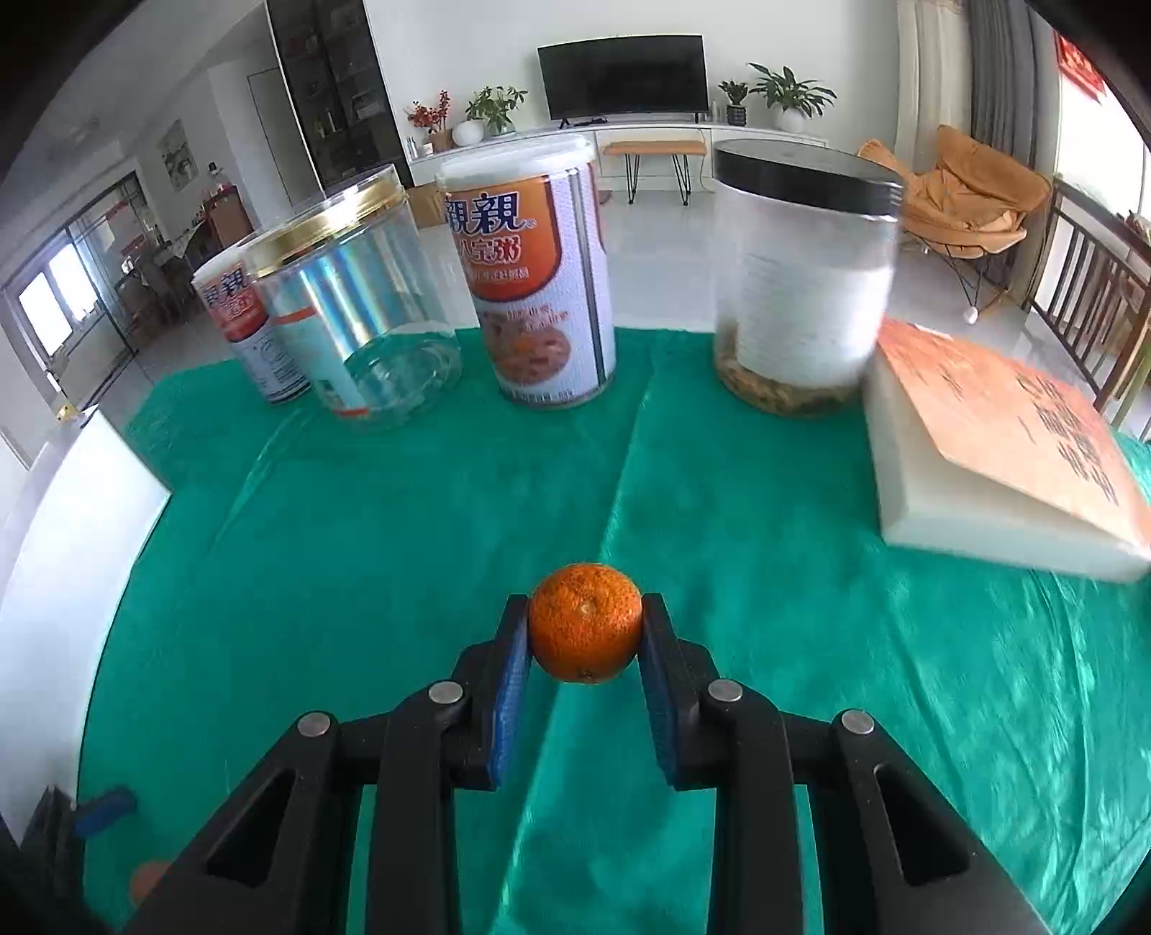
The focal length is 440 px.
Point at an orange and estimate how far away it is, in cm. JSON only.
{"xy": [585, 611], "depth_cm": 10.4}
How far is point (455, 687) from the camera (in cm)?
7.8
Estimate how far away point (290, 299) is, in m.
0.157
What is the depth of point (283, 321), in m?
0.166
